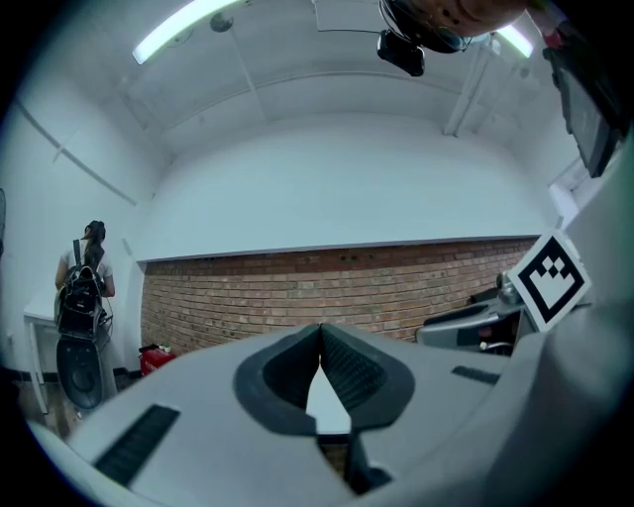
distance from camera to the surface at [287, 319] (cm)? Tell me briefly.
It's roughly 90.6 centimetres from the lens.
How far into the scene is the surface at [259, 174], counting from the camera (cm)? Tell me briefly.
113.6 centimetres.
What is the distance between the camera and the surface at [323, 260] (cm)? Tell me briefly.
100.2 centimetres.
Distance of the surface at [255, 213] from the lens (cm)? Tell me briefly.
That's 101.5 centimetres.
From the camera, how far is the surface at [245, 209] (cm)? Tell me briefly.
Roughly 103.7 centimetres from the viewpoint.
Roughly how far is the surface at [259, 174] from the surface at [292, 268] in the actual scene (cm)? Tell me briefly.
That's roughly 85.1 centimetres.
